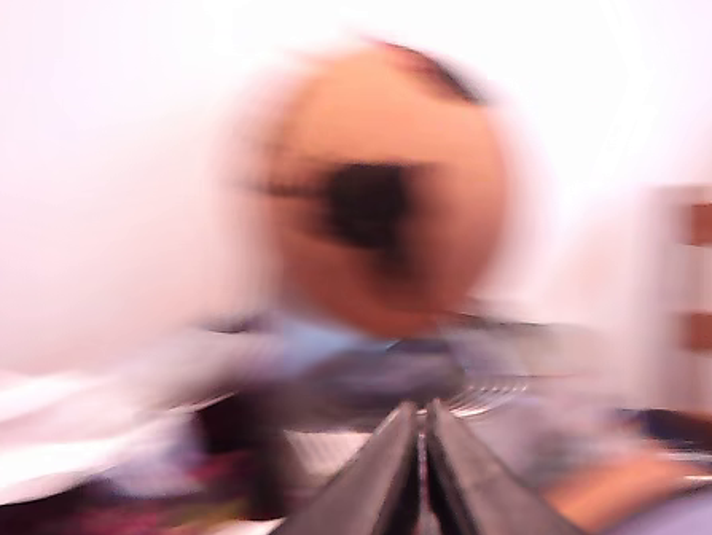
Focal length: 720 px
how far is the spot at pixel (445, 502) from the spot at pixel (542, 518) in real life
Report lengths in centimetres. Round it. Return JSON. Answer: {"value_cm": 2}
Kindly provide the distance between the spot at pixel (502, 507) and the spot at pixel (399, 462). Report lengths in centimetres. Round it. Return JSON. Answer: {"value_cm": 2}
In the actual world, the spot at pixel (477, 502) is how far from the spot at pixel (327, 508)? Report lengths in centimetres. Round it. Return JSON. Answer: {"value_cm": 2}
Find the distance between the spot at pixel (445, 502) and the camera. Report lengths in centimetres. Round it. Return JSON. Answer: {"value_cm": 10}
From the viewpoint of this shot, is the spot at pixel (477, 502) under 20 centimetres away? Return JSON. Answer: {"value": true}
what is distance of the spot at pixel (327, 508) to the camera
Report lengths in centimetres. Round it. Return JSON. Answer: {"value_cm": 9}
